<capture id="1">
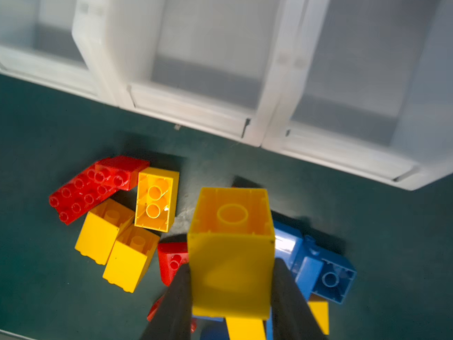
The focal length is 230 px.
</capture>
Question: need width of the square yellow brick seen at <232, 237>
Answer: 3.1 cm.

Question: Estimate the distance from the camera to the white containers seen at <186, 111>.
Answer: 18.1 cm.

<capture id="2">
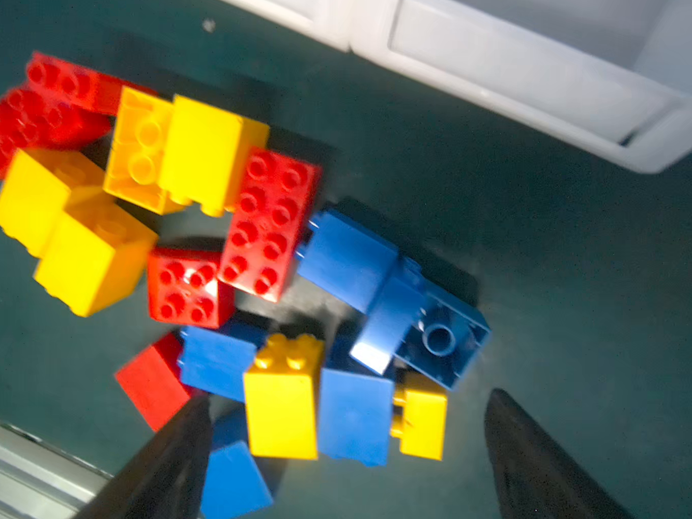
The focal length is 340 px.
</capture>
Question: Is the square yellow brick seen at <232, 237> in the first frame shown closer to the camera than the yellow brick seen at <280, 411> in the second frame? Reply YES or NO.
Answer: YES.

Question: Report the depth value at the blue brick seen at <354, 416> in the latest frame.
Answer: 15.4 cm.

